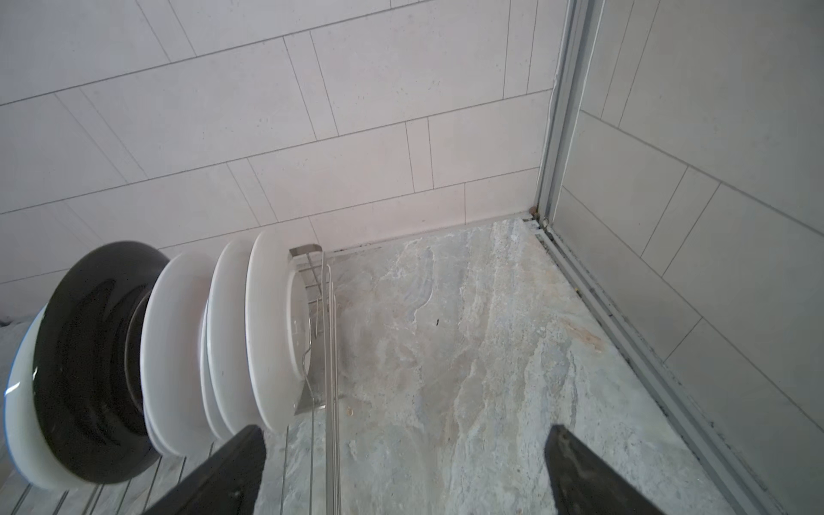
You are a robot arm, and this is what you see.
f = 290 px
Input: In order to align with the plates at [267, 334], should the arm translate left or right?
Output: left
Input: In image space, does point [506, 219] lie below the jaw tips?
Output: no
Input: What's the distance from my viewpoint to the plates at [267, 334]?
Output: approximately 24.3 centimetres
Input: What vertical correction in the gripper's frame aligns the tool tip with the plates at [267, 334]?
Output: down by 6.2 centimetres
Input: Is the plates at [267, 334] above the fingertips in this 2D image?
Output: yes
